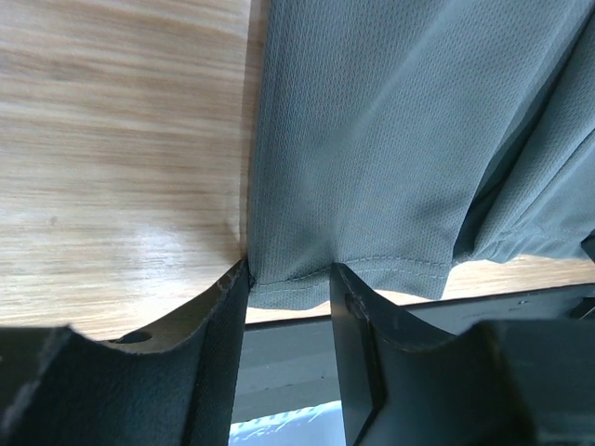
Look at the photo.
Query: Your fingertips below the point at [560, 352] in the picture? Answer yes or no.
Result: No
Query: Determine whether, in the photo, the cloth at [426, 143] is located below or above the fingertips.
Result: Above
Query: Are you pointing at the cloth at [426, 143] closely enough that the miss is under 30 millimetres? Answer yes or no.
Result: No
